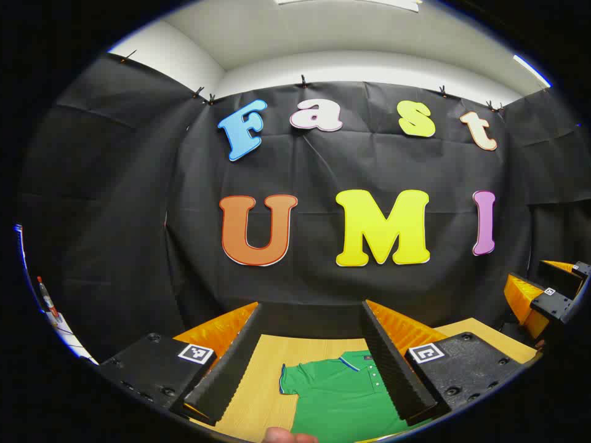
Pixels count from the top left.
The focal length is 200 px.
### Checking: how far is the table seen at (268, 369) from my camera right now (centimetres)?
Around 41.2cm.

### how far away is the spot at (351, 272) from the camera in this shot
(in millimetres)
Around 613mm.

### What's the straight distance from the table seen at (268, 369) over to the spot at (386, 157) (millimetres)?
Around 911mm.

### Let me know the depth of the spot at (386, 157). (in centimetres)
Around 65.0cm.

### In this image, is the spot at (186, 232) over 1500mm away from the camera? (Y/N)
N.

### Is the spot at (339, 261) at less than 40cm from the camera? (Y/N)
N.

